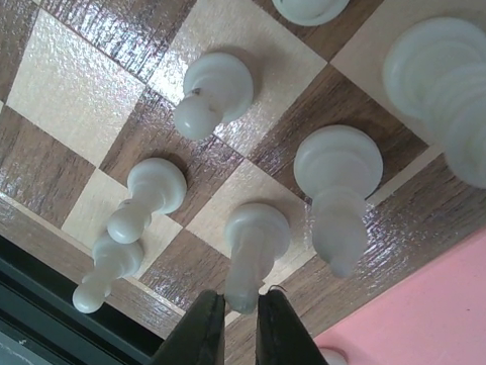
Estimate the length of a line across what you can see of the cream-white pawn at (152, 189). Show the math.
True span ≈ 2.3 cm
Edge pixels: (106, 225), (178, 170)
Span in the image = √((178 − 106)² + (225 − 170)²) = 91 px
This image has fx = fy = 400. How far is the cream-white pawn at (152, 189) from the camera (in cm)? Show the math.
Depth = focal length × true span ÷ span in the image = 400 × 2.3 ÷ 91 = 10.1 cm
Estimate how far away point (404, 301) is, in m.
0.140
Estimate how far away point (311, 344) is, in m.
0.065
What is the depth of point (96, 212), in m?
0.120
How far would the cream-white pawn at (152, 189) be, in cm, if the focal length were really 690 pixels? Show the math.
Depth = focal length × true span ÷ span in the image = 690 × 2.3 ÷ 91 = 17.4 cm
